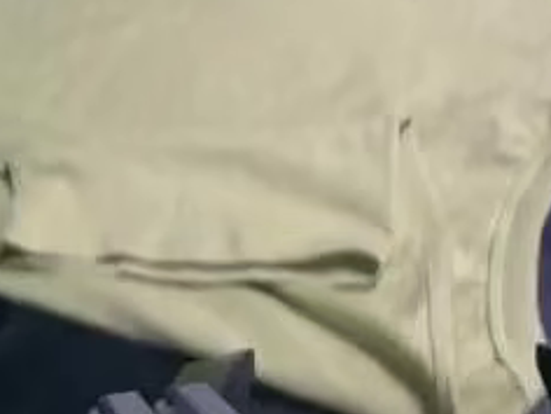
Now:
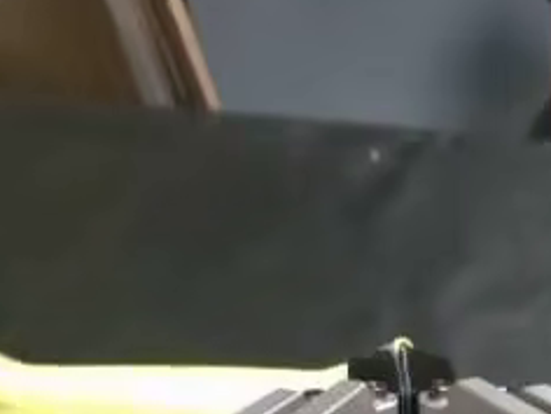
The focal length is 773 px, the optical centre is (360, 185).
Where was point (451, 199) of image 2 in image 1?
out of view
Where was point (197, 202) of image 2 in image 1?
out of view
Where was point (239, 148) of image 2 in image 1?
out of view
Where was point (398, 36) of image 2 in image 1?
out of view
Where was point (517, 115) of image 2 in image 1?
out of view
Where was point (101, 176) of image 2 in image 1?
out of view
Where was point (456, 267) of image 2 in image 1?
out of view
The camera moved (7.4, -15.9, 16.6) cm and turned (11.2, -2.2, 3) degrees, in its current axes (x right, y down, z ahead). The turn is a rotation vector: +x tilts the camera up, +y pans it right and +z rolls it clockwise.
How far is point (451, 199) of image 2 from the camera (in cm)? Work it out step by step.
Same point in image 1: out of view, so can't triangulate
Depth ≈ 42.5 cm
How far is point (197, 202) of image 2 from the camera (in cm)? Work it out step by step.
Same point in image 1: out of view, so can't triangulate
Depth ≈ 45.9 cm
